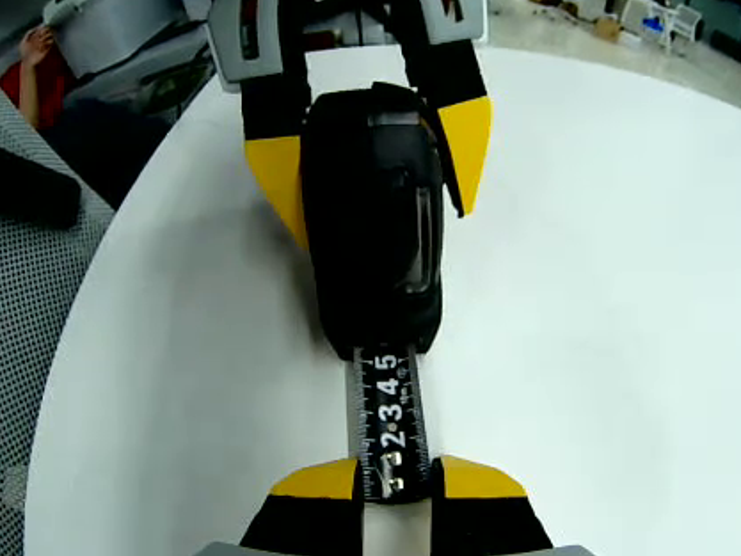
Query: In the real world, how wide is the tape measure near 388,398 (centimetres)? Answer in JSON.
Result: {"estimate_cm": 2.2}
Query: depth from camera for the tape measure near 388,398
Measure in centimetres. Answer in JSON.
Result: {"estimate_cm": 13.0}
